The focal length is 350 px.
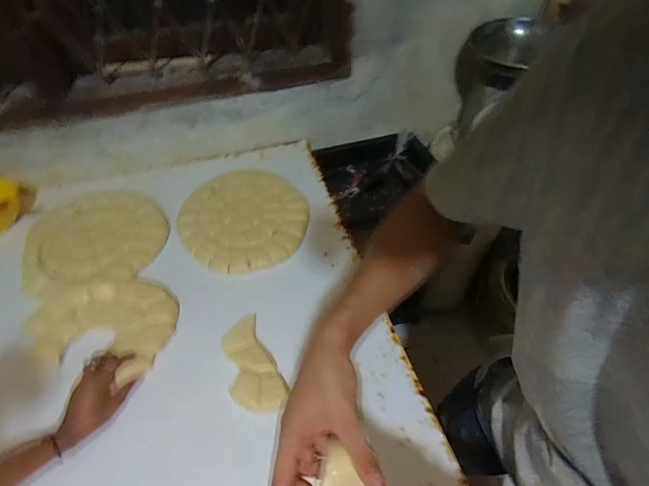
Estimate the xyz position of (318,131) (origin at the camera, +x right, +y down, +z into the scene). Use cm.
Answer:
(-1.6, -33.4, 105.7)

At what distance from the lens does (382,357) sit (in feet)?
1.968

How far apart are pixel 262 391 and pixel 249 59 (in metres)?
0.741

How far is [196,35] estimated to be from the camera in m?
0.794

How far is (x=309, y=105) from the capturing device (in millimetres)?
968

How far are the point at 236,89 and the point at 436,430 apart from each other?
3.000 ft

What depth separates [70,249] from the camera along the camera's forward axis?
74.5cm

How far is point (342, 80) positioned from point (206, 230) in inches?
20.84

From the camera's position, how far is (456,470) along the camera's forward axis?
495 millimetres

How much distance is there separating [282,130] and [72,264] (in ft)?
1.951

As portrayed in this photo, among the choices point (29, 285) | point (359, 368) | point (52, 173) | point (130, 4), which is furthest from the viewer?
point (52, 173)

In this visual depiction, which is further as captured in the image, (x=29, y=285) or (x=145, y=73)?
(x=145, y=73)

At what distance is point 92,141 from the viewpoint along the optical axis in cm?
87.8

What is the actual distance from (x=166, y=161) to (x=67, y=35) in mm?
324

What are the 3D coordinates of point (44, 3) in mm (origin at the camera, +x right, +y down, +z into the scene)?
(-549, -469, 694)

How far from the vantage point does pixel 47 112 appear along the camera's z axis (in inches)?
31.77

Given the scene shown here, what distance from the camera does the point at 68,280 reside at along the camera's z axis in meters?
0.701

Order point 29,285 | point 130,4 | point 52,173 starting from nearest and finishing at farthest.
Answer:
point 29,285 → point 130,4 → point 52,173

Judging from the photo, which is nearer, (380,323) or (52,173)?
(380,323)

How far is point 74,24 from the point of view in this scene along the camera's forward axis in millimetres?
730

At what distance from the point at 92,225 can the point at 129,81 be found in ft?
1.152

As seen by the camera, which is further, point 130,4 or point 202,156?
point 202,156

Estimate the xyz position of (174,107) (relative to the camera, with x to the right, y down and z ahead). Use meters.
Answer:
(-0.354, -0.320, 0.833)
